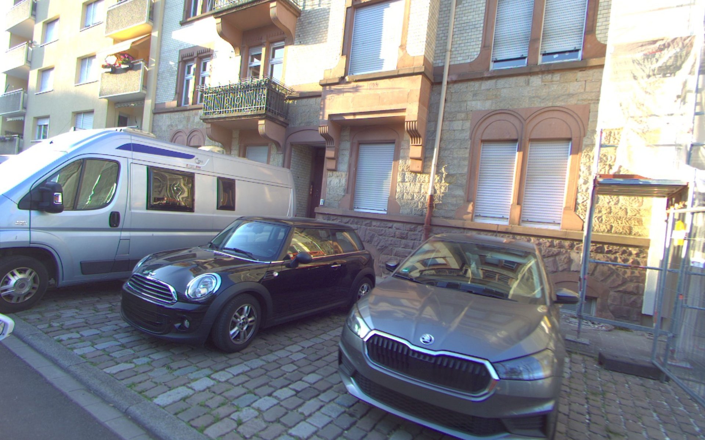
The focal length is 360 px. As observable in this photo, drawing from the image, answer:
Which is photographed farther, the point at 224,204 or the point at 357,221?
the point at 357,221

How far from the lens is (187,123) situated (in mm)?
13923

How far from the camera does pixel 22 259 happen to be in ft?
14.3

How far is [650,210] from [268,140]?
945 cm

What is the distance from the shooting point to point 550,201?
7.62m

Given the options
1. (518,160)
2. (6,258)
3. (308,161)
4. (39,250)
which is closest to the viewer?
(6,258)

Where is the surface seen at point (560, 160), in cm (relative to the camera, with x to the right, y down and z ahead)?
(431, -139, 757)

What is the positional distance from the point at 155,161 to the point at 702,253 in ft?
24.6

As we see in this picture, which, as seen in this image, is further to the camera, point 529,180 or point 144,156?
point 529,180

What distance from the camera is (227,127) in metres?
12.2

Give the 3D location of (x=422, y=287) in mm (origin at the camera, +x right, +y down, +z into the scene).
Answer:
(639, 515, 3364)

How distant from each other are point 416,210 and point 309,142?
403 centimetres

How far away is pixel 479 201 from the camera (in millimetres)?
8378

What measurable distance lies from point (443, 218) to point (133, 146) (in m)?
6.35

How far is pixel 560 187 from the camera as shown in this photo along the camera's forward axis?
24.7 feet

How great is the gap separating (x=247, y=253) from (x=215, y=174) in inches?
113

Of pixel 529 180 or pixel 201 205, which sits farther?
pixel 529 180

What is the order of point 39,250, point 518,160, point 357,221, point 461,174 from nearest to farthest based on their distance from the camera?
point 39,250 → point 518,160 → point 461,174 → point 357,221

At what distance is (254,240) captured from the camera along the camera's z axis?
16.3 feet

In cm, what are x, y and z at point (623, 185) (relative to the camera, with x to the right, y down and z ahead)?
(404, -64, 544)

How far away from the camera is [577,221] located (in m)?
7.20

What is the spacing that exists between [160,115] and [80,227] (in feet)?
39.1

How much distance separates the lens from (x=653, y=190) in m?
5.63
